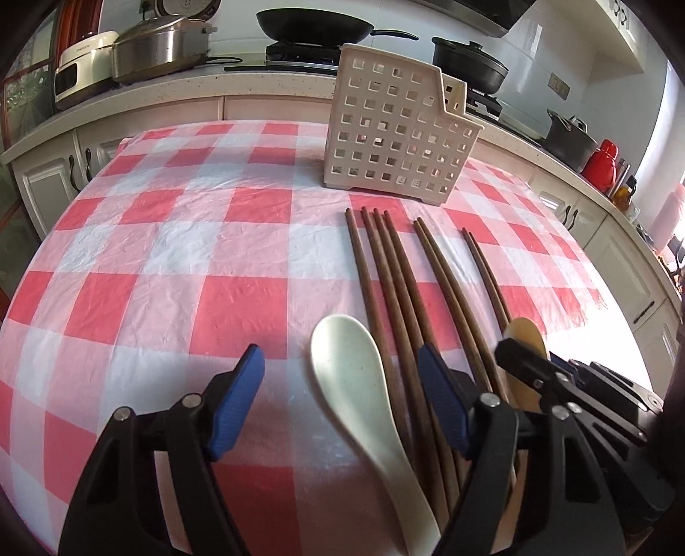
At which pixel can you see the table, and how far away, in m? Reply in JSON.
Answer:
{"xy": [171, 256], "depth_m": 0.166}

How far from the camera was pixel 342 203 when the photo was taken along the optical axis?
24.4cm

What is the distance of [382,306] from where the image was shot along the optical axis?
17.1 centimetres

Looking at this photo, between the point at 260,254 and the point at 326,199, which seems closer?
the point at 260,254

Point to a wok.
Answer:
(317, 23)

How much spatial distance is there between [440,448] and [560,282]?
0.888ft

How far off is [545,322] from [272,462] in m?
0.25

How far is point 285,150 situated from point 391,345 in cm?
28.1

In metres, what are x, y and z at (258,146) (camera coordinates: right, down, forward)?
(-0.110, -0.180, 0.309)

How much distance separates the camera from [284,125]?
15.16 inches

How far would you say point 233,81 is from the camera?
310 mm

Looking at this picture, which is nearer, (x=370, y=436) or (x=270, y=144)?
(x=370, y=436)

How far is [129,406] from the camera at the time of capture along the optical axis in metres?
0.10

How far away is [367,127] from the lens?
20.9 centimetres

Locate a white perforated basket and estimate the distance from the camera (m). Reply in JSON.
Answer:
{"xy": [394, 132], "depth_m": 0.212}

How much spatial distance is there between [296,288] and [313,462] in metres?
0.10

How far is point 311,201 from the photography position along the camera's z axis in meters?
0.24

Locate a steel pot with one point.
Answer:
(158, 46)

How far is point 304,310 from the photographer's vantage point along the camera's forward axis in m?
0.16

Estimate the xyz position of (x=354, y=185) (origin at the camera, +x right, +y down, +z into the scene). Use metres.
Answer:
(0.013, -0.098, 0.257)
